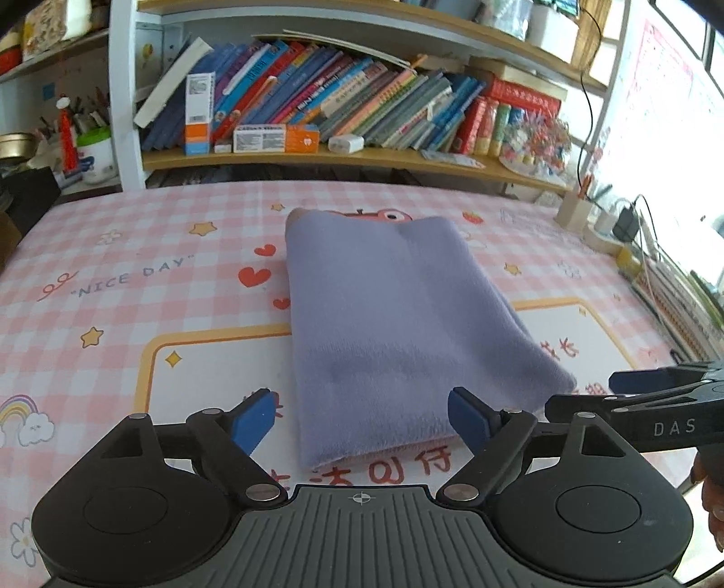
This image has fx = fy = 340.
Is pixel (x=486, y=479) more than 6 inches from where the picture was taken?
Nope.
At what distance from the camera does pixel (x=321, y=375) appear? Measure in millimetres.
210 millimetres.
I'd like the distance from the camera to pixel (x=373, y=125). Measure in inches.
22.0 inches.
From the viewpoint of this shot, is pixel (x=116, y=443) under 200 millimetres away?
Yep.
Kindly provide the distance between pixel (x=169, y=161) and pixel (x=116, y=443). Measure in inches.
21.4 inches.
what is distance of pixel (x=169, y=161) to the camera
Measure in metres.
0.456 metres.
